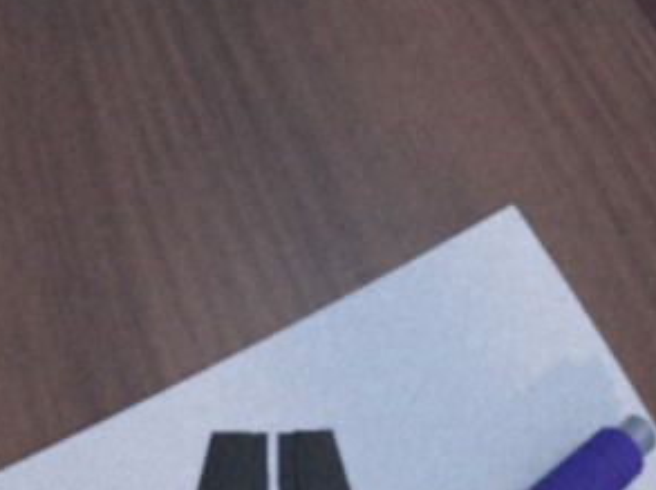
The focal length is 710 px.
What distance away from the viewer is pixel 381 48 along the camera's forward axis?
0.268 m

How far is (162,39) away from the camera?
239mm

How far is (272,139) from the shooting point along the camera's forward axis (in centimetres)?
23.5

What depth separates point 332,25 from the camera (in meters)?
0.265

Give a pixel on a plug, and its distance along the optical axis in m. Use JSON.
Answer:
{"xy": [587, 479], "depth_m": 0.193}

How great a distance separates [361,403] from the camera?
20.5 centimetres

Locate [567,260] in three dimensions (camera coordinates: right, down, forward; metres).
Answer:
(0.088, 0.006, 0.252)

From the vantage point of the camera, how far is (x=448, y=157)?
10.02 inches

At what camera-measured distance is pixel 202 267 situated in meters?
0.209

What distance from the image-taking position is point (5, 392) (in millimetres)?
176

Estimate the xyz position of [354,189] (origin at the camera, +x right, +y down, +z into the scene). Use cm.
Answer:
(0.9, -1.9, 23.7)
